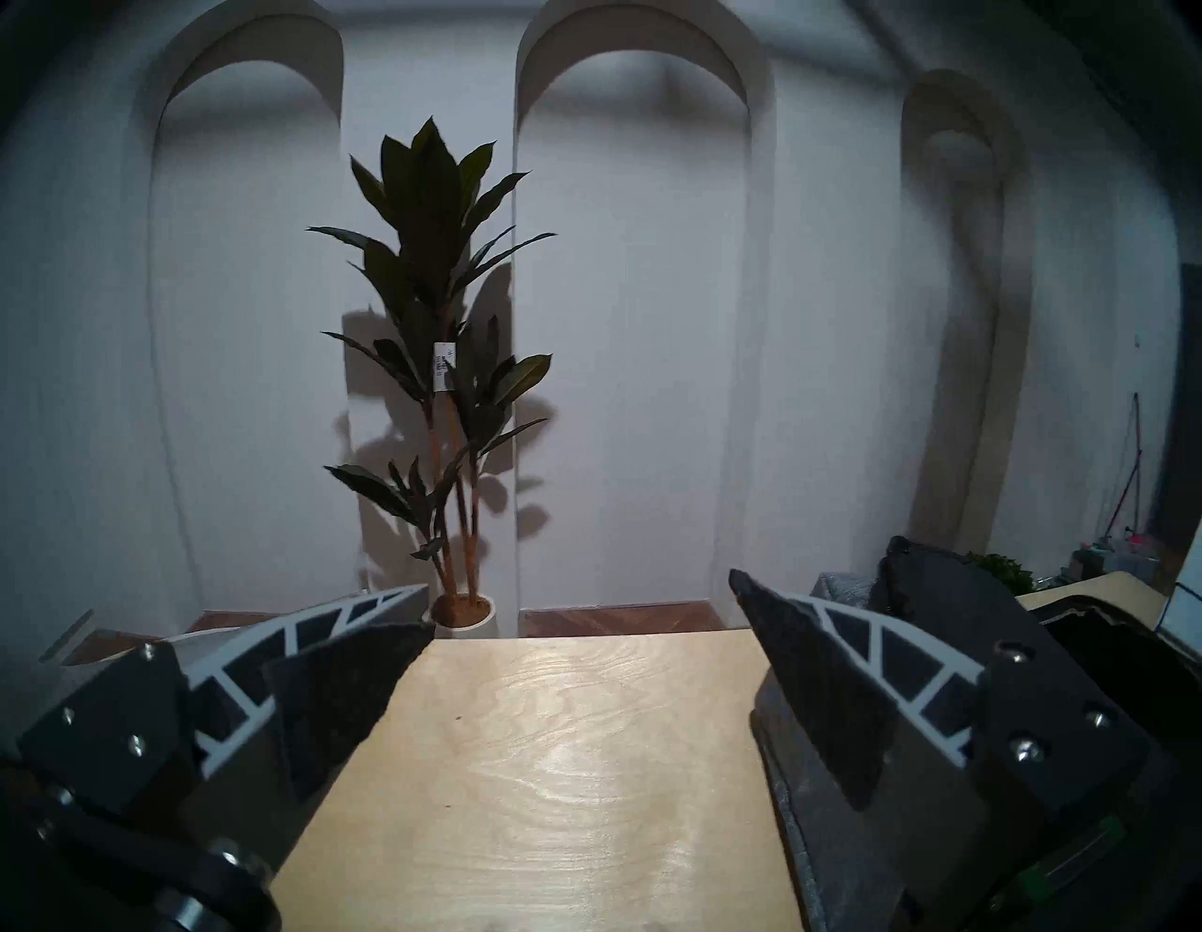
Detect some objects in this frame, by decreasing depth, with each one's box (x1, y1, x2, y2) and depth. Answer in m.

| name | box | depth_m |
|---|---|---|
| green potted plant | [967, 551, 1034, 597] | 1.559 |
| white plant pot | [423, 593, 499, 639] | 1.383 |
| green potted plant | [310, 118, 554, 637] | 1.173 |
| gray fabric | [810, 572, 875, 608] | 0.302 |
| gray fabric | [753, 670, 903, 932] | 0.206 |

